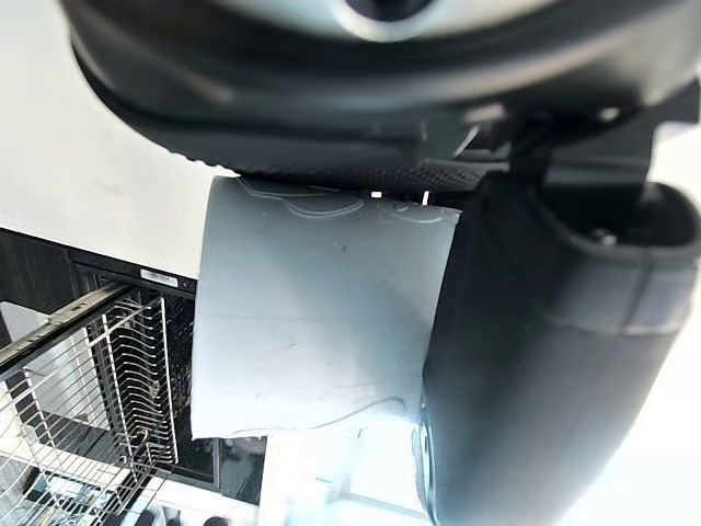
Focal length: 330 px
[request] From where the camera stands, is the surface at (639, 225) or the surface at (53, 218) closer?
[reply] The surface at (639, 225)
[request] From where this photo was taken, how far away is the surface at (621, 37)?
[reply] 3.5 cm
[request] The surface at (402, 324) to the surface at (639, 225), how far?
[reply] 4.7 cm
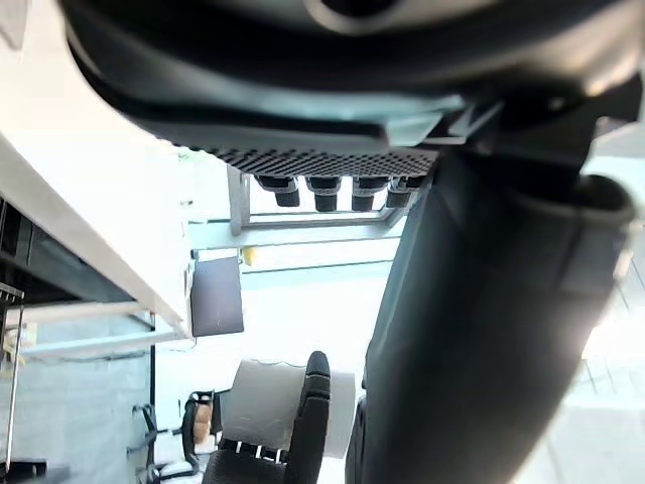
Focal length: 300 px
[request] From where the camera stands, is the surface at (283, 413) or the surface at (583, 118) closer?
[reply] The surface at (583, 118)
[request] From where this photo was taken, how far away is the surface at (440, 282)?
[reply] 5.1 cm
[request] The surface at (66, 185) to the surface at (381, 356), how far?
[reply] 34.1 cm
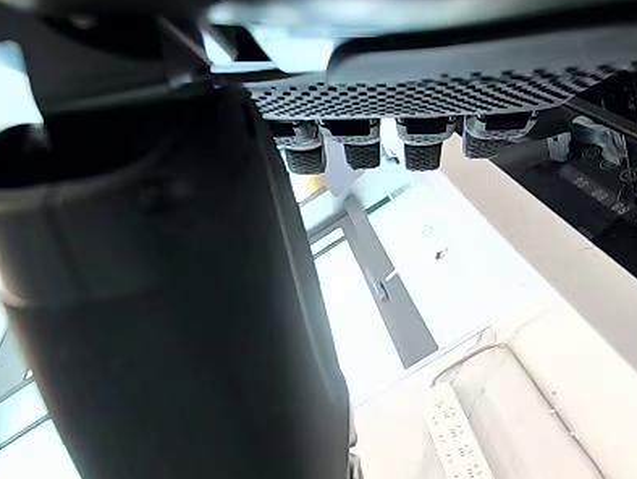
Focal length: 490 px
[request] From where the camera stands, is the surface at (584, 259) or the surface at (434, 75) closer?
[reply] The surface at (434, 75)
[request] From where this photo was taken, how far away is the surface at (497, 321)?
[reply] 96.3 cm
[request] The surface at (434, 75) to the surface at (393, 394), how far?
[reply] 99.3 cm
